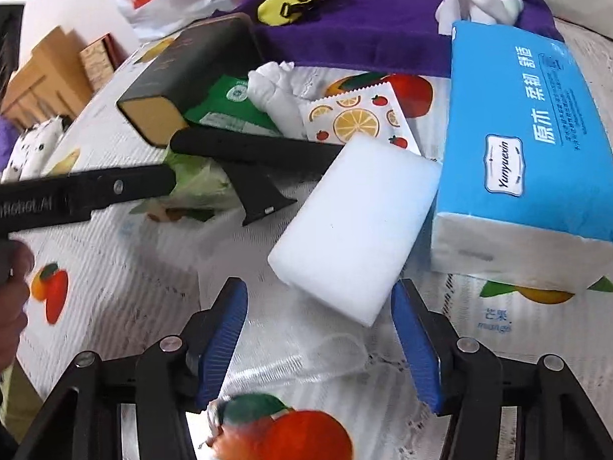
[request] the depth at the blue plastic-wrapped tissue pack at (533, 146)?
[reply] About 3.9in.
[request] To grasp the white rectangular foam sponge block at (353, 226), what opening width is needed?
[reply] About 1.9in.
[request] depth of the white rectangular foam sponge block at (353, 226)
[reply] About 5.0in.
